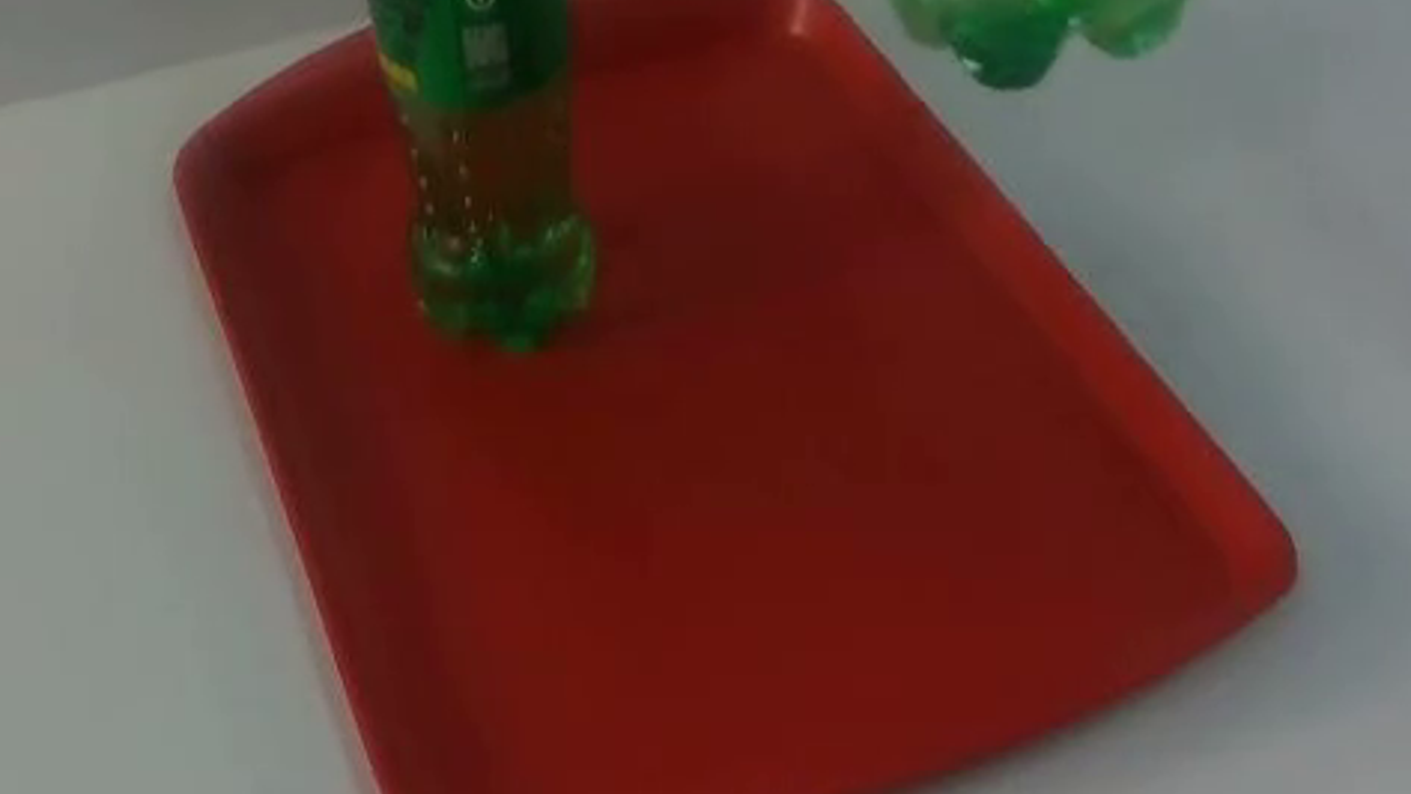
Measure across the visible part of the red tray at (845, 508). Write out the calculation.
Real span ≈ 25.6 cm
Edges: (293, 525), (1059, 265)
Span in the image = √((1059 − 293)² + (525 − 265)²) = 809 px
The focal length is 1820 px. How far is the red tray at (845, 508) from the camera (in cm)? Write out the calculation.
Distance = focal length × real span / span in the image = 1820 × 25.6 / 809 = 57.6 cm
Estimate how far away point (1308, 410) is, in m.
0.55
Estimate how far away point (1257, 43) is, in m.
0.67
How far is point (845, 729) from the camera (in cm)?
48.7
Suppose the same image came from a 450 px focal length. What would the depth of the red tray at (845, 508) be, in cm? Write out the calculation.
Distance = focal length × real span / span in the image = 450 × 25.6 / 809 = 14.2 cm
